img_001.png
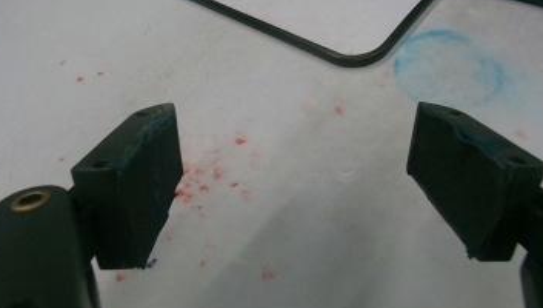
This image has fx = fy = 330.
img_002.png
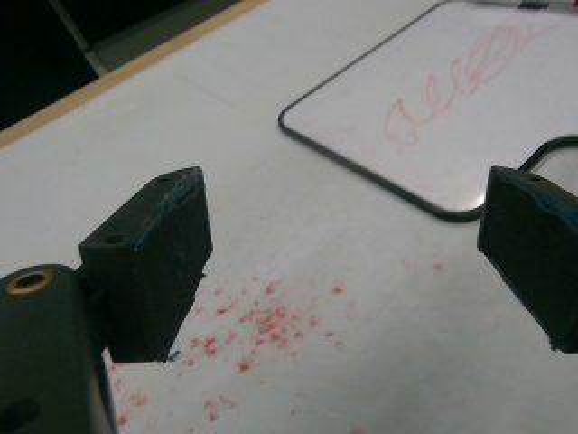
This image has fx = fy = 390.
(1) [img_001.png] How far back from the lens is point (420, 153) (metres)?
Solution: 0.100 m.
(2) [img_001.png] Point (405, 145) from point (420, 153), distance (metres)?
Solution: 0.033 m.
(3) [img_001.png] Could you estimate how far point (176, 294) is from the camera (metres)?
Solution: 0.118 m.
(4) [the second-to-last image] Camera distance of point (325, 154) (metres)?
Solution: 0.136 m.
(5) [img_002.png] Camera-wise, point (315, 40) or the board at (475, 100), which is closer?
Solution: The board at (475, 100).
